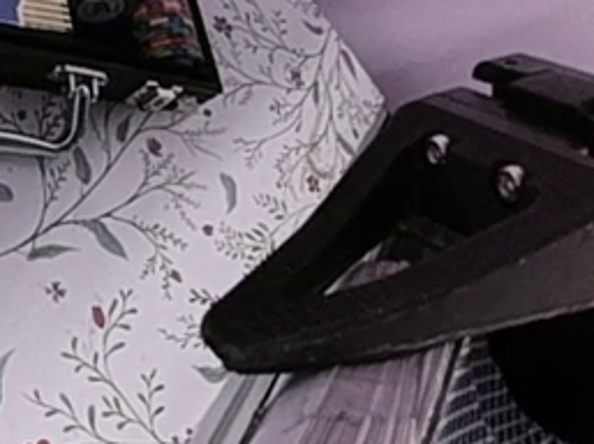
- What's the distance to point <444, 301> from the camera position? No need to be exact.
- 13 centimeters.
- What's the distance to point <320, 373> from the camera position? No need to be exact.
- 13 centimeters.
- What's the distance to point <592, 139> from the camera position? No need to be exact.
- 15 centimeters.
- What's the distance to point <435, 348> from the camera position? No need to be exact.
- 13 centimeters.
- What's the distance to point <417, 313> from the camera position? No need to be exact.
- 13 centimeters.
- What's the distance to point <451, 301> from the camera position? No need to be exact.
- 13 centimeters.
